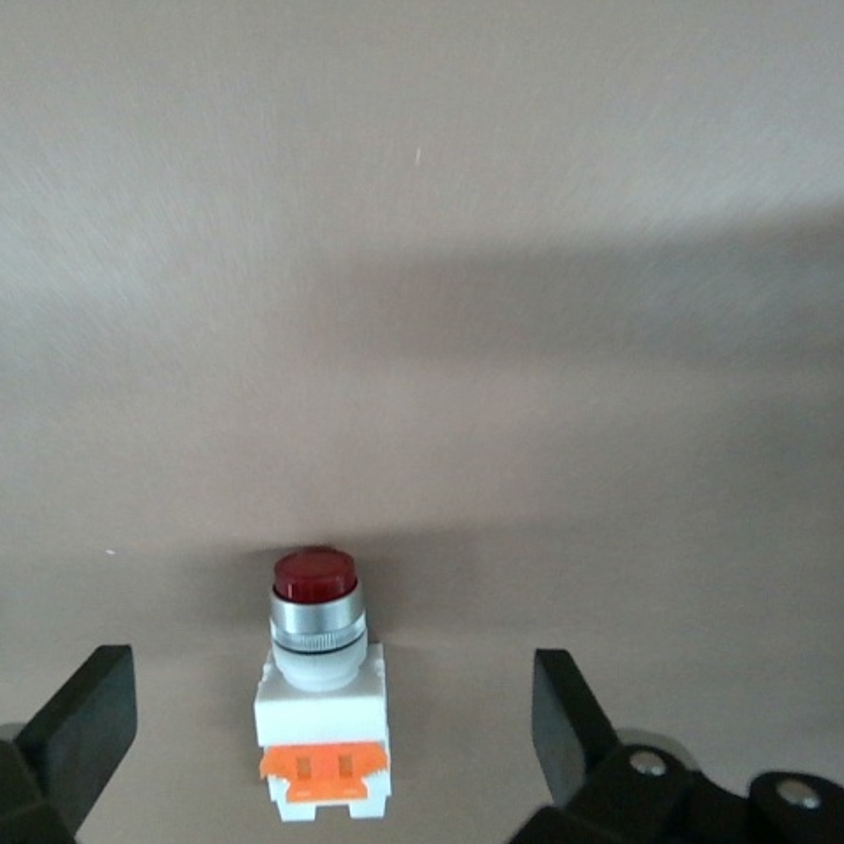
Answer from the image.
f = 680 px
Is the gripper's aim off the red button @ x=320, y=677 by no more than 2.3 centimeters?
Yes.
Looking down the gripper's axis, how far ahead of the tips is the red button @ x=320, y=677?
22 millimeters.
